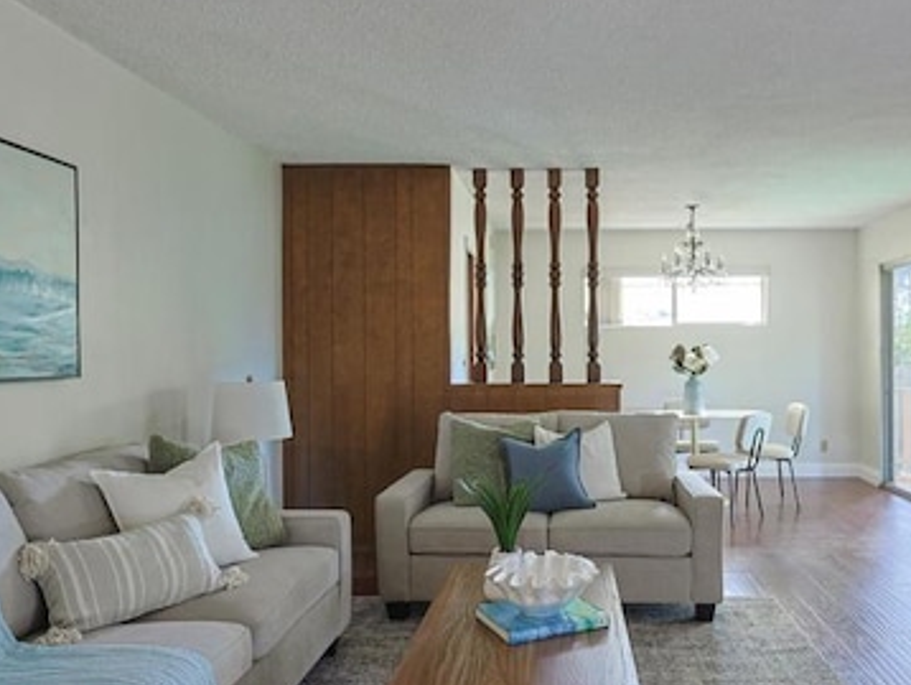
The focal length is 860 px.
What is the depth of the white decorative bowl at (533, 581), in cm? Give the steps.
Opposite edges: (483, 578), (596, 578)
Real size ≈ 33.0 cm
Apparent size = 596 - 483 = 113 px
Depth = focal length * real size / apparent size = 860 * 33.0 / 113 = 251.2 cm
